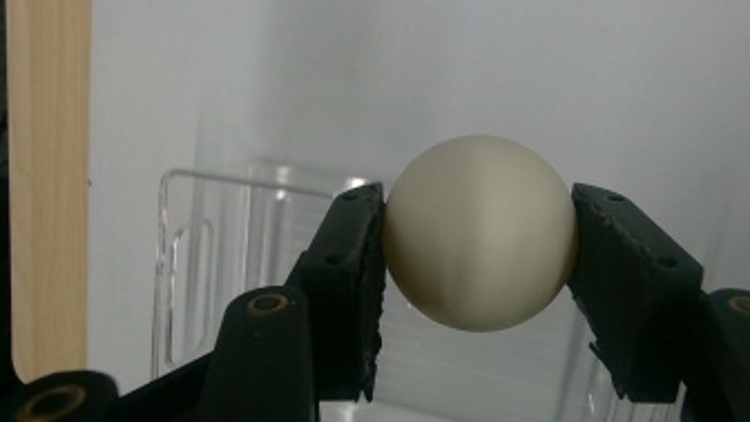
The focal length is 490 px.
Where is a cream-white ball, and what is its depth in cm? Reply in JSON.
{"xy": [478, 233], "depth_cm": 8.0}
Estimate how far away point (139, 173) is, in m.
0.35
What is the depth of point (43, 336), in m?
0.42
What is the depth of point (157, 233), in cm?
35.4
